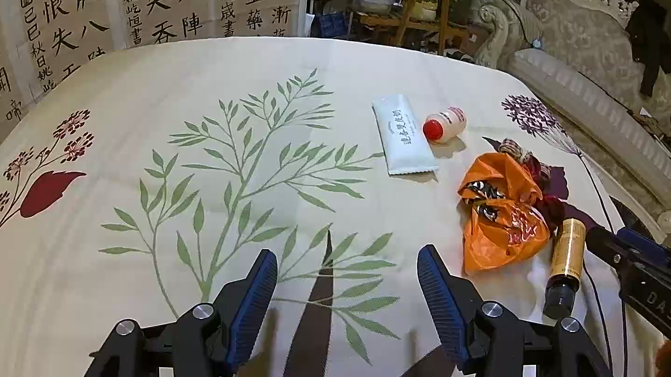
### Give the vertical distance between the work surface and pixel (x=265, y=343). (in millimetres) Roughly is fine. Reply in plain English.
Its height is 0 mm.

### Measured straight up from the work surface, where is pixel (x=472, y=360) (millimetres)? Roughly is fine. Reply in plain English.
Its height is 63 mm.

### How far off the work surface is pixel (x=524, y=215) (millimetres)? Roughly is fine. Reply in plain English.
Its height is 35 mm.

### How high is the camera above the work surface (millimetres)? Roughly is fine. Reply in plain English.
The camera is at 136 mm.

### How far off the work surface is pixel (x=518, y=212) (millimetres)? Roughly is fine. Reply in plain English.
It's 34 mm up.

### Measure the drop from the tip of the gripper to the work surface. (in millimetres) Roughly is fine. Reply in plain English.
The drop is 18 mm.

